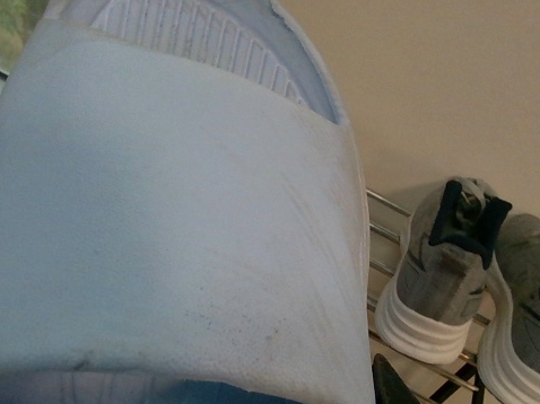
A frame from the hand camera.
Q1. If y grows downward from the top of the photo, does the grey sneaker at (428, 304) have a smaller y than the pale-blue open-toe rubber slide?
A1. No.

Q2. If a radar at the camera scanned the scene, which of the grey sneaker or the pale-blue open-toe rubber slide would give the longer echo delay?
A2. The grey sneaker.

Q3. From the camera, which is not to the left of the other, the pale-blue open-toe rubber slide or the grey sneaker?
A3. The grey sneaker.

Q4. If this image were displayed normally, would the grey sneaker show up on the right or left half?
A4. Right.

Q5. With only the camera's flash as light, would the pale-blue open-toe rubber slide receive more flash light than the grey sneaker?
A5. Yes.

